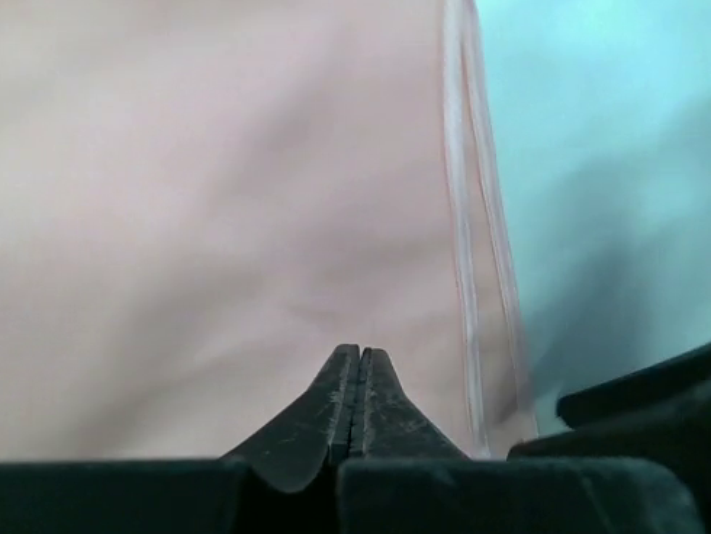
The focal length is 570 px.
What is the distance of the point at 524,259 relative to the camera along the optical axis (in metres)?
0.24

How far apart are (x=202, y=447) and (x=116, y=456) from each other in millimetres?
132

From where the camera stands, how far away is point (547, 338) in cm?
24.8

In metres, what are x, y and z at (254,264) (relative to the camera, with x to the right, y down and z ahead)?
(-0.035, -0.001, 0.201)

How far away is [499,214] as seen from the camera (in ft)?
0.76

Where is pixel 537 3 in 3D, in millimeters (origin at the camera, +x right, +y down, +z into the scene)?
(72, -104, 224)

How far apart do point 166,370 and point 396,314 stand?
0.09 m

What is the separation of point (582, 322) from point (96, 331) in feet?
0.65

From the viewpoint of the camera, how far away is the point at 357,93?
0.674ft

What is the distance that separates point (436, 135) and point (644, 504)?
197mm

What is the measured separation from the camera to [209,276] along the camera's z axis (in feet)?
0.65

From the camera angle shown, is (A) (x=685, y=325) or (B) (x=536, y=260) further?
(A) (x=685, y=325)

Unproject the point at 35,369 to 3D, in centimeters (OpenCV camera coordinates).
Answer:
(-10.2, 3.3, 18.3)

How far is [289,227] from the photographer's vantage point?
0.20 m

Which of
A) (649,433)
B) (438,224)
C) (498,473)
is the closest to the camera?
(498,473)

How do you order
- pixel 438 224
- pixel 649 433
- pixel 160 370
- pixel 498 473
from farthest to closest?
pixel 438 224, pixel 160 370, pixel 649 433, pixel 498 473

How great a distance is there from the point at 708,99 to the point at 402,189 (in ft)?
0.53

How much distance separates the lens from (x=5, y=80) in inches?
6.73

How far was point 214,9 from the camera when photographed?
0.613 ft

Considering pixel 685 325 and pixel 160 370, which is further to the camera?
pixel 685 325

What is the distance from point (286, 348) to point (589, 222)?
143 mm

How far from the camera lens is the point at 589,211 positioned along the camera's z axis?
24.6cm
